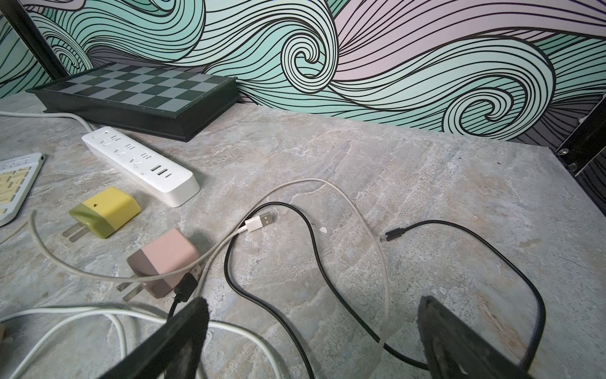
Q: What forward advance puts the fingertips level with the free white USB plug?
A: 131 millimeters
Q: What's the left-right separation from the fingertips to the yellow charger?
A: Left by 222 millimeters
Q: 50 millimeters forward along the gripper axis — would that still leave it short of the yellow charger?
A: Yes
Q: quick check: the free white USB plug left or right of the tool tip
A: Left
